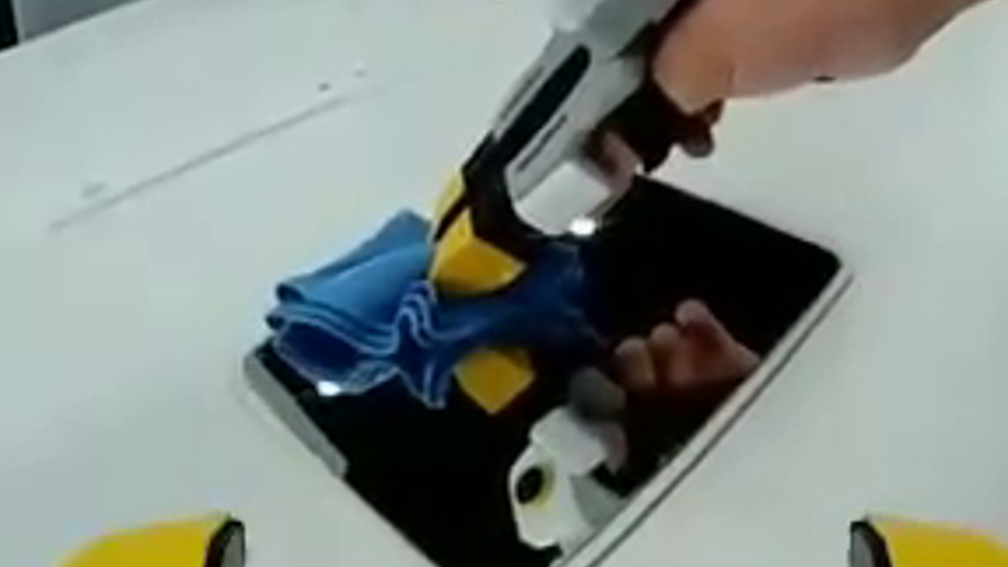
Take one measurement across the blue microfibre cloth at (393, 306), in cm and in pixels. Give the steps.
True span: about 12.8 cm
Opposite edges: (276, 287), (590, 339)
Span in pixels = sqrt((590 - 276)^2 + (339 - 287)^2) = 318 px
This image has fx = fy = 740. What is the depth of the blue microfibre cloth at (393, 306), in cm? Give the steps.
Depth = focal length * true span / span in pixels = 740 * 12.8 / 318 = 29.8 cm
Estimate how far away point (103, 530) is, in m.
0.217
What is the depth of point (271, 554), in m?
0.214
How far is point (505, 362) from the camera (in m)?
0.284
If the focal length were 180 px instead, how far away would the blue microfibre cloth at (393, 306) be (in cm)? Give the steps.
Depth = focal length * true span / span in pixels = 180 * 12.8 / 318 = 7.2 cm
